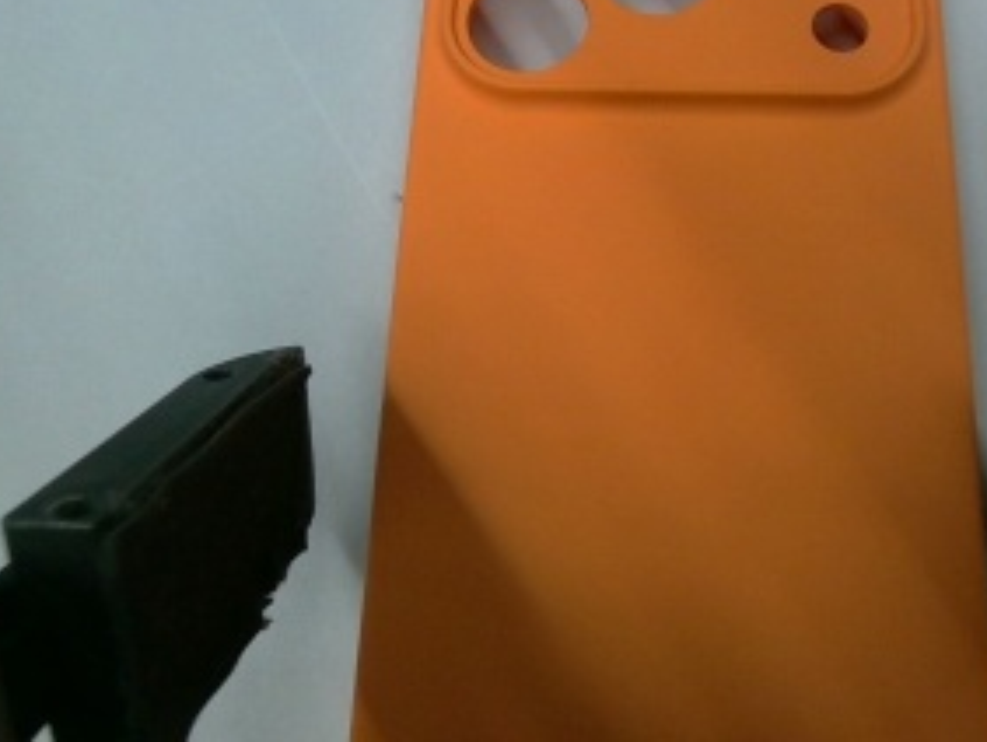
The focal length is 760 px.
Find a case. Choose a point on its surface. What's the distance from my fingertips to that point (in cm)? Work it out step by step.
Where the fingertips would meet: pixel (638, 366), depth ≈ 11.2 cm
Case: pixel (677, 306), depth ≈ 9.8 cm
Forward = object depth − fingertip depth = 9.8 − 11.2 = -1.4 cm
Right of the fingertips ≈ 0.4 cm
Down from the fingertips ≈ -0.9 cm
Distance = √(forward² + right² + down²) = √((-1.4)² + 0.4² + (-0.9)²) = 1.7 cm
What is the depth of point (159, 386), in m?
0.111
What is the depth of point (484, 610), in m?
0.090
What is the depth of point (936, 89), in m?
0.103
